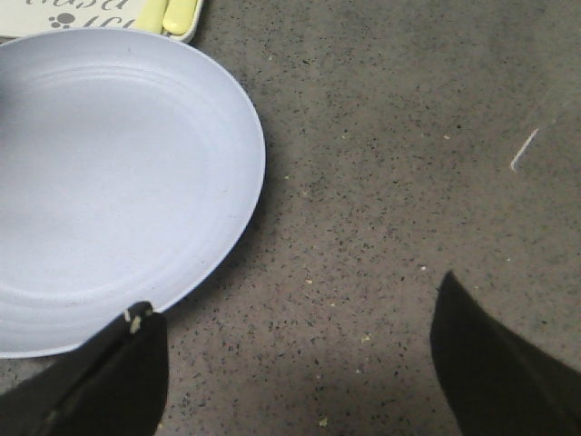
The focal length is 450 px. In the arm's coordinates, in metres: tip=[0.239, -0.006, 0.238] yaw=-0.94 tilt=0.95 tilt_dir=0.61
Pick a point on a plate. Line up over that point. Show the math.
Plate: at (132, 140)
Where the gripper would land: (291, 414)
Offset right in the picture ≈ -0.106 m
Offset up in the picture ≈ 0.167 m
Picture right, in the arm's axes = (cos(yaw), sin(yaw)) = (cos(-0.94), sin(-0.94)) = (0.590, -0.808)
Picture up, in the arm's axes = (-sin(yaw), cos(yaw)) = (0.808, 0.590)
Move = offset right · picture right + offset up · picture up = -0.106 · (0.590, -0.808) + 0.167 · (0.808, 0.590) = (0.072, 0.184) m
Target = tip + move = (0.239, -0.006) + (0.072, 0.184) = (0.311, 0.178) m
Length of the move = √(0.072² + 0.184²) = 0.198 m
Lined up before the move (within 0.02 m)? 0.198 ≥ 0.02, so no
